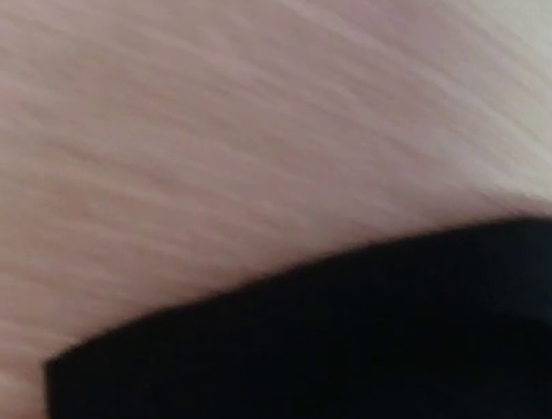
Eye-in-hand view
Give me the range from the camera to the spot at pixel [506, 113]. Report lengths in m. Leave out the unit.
0.122

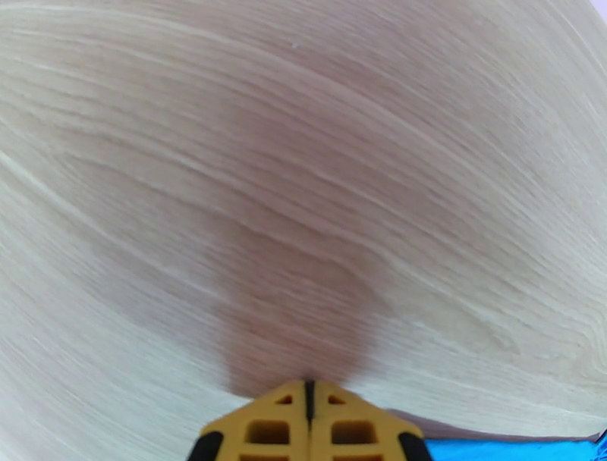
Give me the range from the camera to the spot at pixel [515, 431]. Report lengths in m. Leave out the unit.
0.114

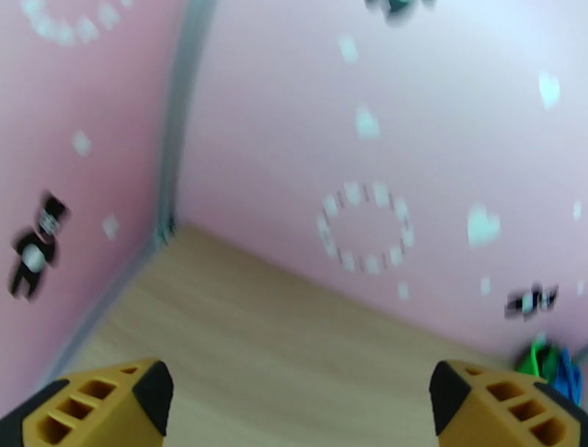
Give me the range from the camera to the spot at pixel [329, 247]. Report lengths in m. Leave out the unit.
0.564

